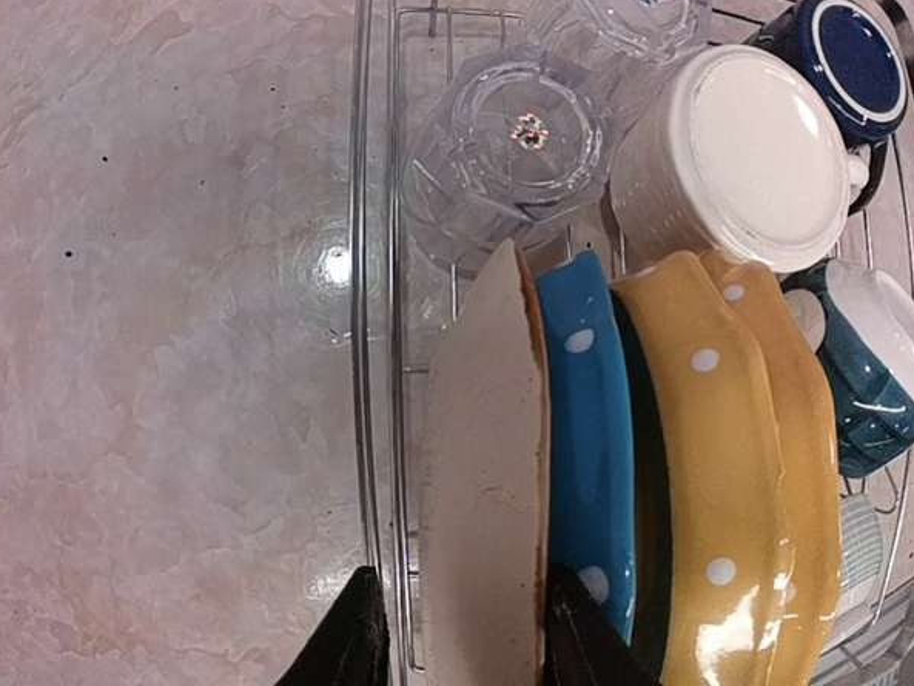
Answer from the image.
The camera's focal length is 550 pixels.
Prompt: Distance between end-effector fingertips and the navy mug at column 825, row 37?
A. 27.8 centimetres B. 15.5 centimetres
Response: A

